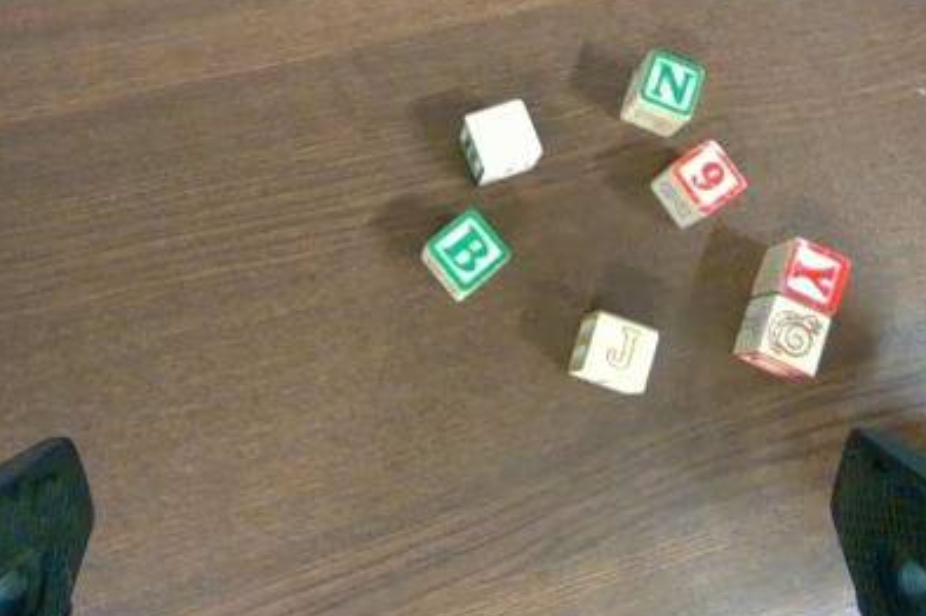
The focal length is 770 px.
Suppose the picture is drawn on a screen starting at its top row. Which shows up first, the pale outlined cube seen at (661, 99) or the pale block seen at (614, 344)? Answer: The pale outlined cube
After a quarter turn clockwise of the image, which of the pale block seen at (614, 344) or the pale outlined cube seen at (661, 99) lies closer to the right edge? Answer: The pale outlined cube
